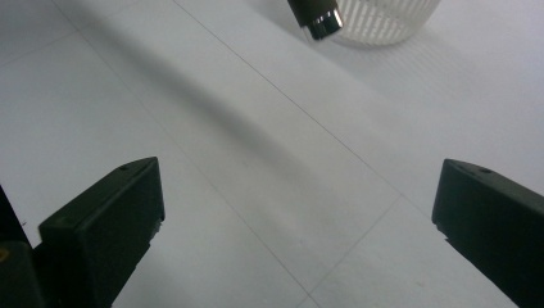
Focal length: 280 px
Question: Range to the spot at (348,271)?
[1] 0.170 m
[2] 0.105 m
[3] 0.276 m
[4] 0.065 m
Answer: 1

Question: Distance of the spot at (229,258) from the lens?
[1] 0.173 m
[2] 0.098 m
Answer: 1

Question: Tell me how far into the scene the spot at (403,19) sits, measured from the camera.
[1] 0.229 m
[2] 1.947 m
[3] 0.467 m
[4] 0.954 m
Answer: 1

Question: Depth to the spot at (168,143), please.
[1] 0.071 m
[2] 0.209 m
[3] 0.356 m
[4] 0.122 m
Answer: 2

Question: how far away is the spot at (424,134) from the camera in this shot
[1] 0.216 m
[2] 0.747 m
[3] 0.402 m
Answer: 1

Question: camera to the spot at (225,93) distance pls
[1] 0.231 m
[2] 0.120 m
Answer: 1

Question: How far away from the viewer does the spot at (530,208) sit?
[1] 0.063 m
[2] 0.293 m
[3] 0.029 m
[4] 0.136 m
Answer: 1

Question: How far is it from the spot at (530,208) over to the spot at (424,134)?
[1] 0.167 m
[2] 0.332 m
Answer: 1

